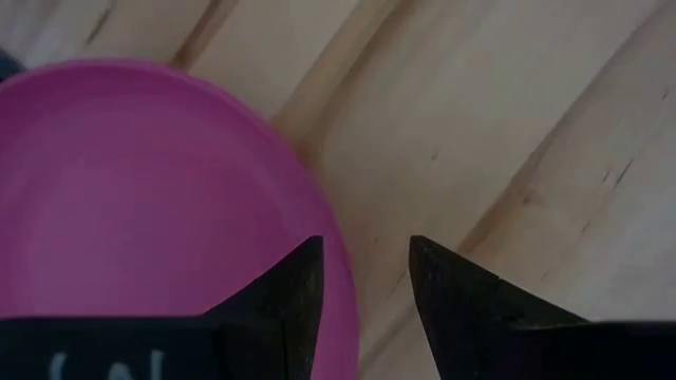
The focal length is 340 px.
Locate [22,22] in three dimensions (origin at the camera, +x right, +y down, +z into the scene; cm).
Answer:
(-13.8, -7.5, 14.8)

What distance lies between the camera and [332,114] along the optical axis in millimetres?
139

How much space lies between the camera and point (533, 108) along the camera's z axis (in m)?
0.133

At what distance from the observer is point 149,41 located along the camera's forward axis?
14.4 cm

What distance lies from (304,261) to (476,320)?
0.133ft

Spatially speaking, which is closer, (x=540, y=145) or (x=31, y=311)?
(x=540, y=145)

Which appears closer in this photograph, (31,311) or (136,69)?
(136,69)

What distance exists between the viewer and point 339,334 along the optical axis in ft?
0.453

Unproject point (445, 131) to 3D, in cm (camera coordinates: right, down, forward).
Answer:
(4.2, -2.5, 13.6)

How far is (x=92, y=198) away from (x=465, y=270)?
15.4cm

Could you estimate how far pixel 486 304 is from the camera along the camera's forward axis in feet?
0.208

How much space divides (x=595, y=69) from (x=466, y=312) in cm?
11.9

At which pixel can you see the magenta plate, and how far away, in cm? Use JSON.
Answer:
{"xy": [138, 211], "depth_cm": 14.6}

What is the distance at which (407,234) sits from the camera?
13.9 cm

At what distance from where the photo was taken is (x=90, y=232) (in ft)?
0.491

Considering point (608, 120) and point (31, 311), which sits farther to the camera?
point (31, 311)

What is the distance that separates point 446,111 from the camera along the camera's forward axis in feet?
0.444

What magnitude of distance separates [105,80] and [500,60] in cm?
15.7
